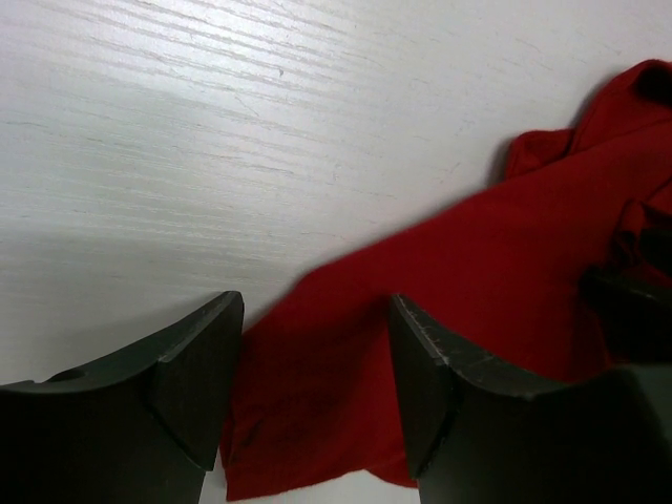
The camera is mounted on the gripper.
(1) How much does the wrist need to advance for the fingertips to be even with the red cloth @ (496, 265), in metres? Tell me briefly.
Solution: 0.040 meters ahead.
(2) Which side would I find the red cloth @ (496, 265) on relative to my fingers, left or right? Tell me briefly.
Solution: Confirmed: right.
